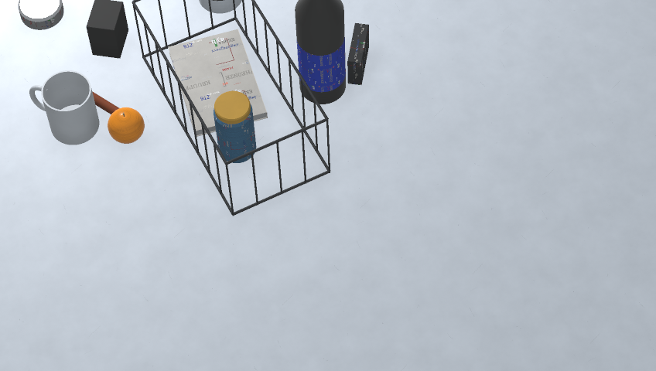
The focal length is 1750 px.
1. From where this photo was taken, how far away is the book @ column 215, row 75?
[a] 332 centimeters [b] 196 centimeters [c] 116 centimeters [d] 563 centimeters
a
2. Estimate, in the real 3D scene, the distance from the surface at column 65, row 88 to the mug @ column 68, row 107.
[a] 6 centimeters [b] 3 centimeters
a
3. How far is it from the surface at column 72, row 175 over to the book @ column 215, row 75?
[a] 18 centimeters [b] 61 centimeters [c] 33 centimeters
c
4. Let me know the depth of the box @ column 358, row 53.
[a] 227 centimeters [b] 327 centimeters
b
